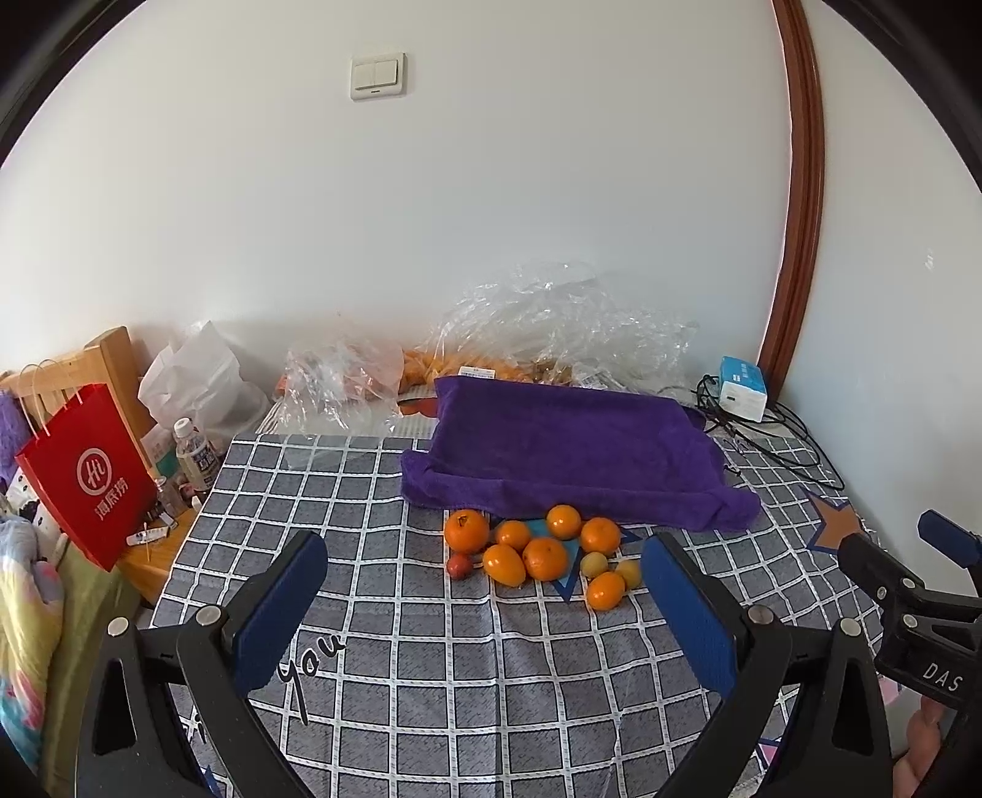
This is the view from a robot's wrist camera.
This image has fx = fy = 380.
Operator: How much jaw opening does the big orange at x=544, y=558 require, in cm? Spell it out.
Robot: four centimetres
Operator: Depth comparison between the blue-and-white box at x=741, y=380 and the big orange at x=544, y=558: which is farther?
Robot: the blue-and-white box
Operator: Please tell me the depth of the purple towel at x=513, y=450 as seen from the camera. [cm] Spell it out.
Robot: forty-six centimetres
